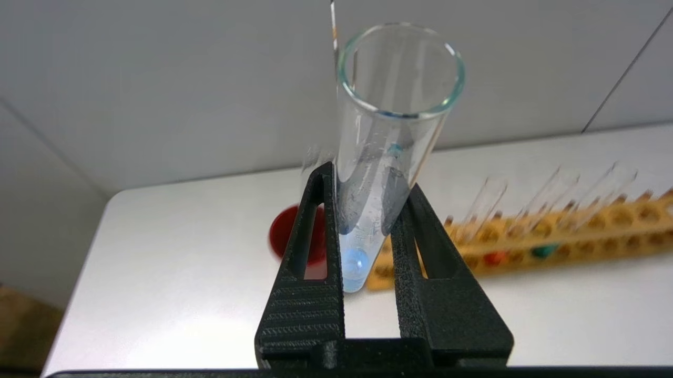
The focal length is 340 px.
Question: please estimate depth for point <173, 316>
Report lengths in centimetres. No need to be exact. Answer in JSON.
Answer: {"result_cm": 43}

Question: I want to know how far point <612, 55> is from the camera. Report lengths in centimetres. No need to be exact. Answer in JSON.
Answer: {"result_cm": 43}

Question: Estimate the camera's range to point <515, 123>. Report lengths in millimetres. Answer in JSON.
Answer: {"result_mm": 515}

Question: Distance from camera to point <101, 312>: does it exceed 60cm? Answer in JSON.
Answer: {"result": false}

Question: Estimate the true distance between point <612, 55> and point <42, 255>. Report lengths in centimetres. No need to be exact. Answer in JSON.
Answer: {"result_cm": 106}

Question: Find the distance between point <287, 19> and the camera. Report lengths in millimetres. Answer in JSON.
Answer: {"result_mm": 366}

